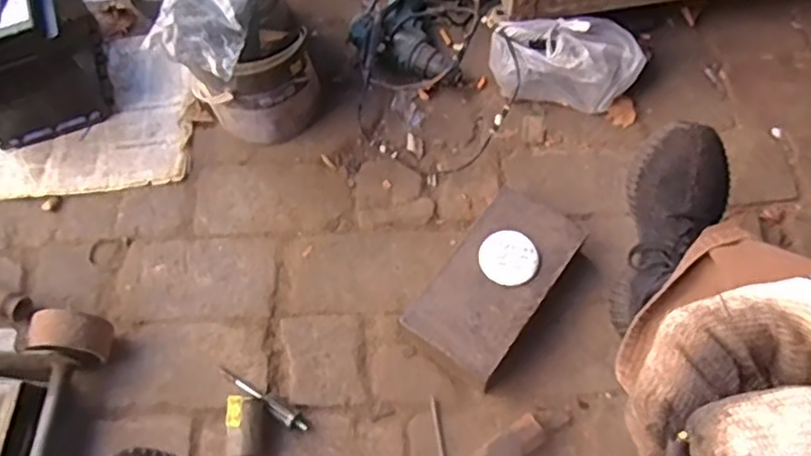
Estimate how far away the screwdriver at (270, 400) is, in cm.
75.5
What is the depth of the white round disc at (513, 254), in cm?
75.0
